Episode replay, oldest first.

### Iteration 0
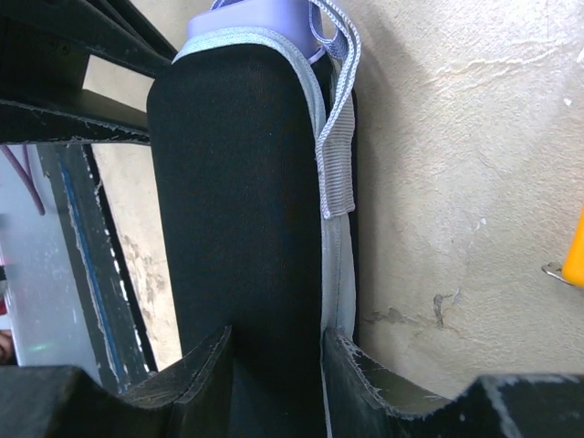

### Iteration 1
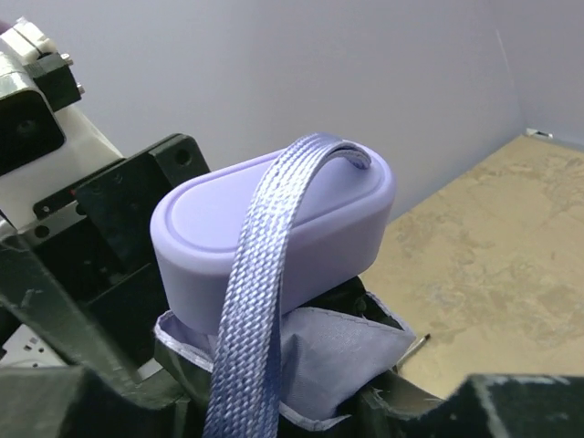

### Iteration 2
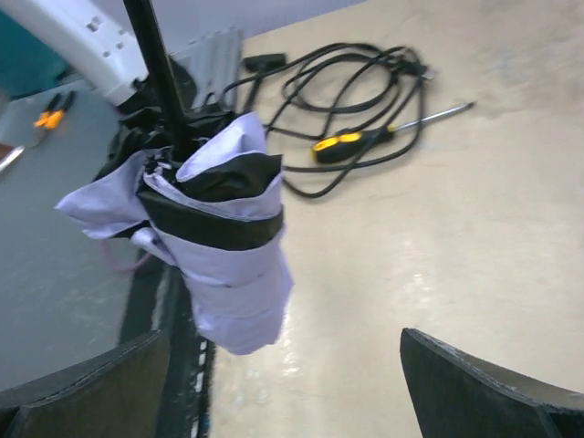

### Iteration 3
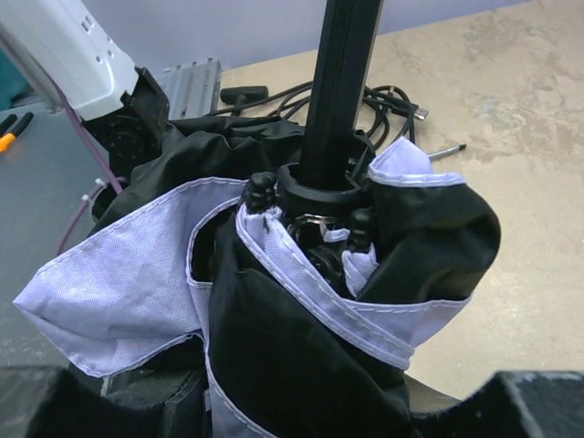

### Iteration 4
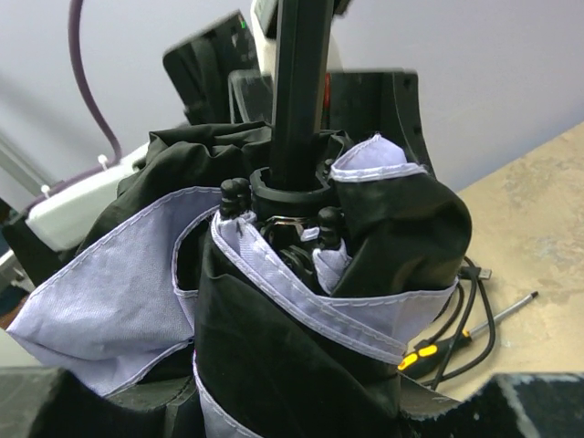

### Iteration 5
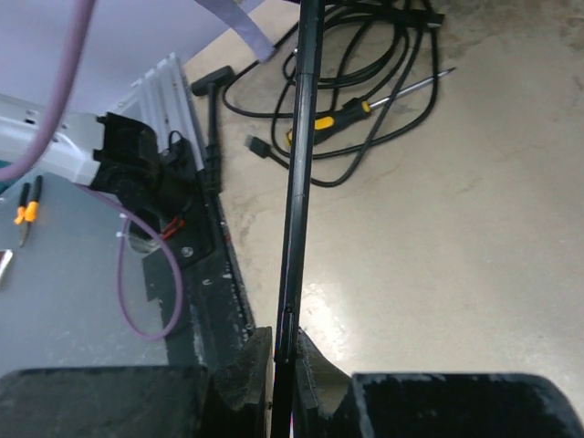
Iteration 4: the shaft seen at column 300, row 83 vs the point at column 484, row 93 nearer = The shaft seen at column 300, row 83
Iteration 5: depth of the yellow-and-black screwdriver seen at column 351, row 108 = 45.5 centimetres
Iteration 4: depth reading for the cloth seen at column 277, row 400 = 7.0 centimetres
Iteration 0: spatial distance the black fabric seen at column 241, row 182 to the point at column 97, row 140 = 8.1 centimetres
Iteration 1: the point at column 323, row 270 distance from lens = 8.0 centimetres
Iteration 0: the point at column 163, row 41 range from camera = 19.2 centimetres
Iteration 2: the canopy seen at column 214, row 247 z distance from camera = 17.4 centimetres
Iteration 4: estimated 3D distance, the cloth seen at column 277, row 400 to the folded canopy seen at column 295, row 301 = 1.8 centimetres
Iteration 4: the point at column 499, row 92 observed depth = 66.1 centimetres
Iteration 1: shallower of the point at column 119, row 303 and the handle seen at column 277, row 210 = The handle seen at column 277, row 210
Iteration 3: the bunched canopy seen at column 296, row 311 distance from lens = 6.9 centimetres
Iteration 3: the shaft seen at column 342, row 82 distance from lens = 7.5 centimetres
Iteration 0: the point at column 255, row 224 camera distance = 13.0 centimetres
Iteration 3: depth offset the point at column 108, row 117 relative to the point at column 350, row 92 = 31.0 centimetres
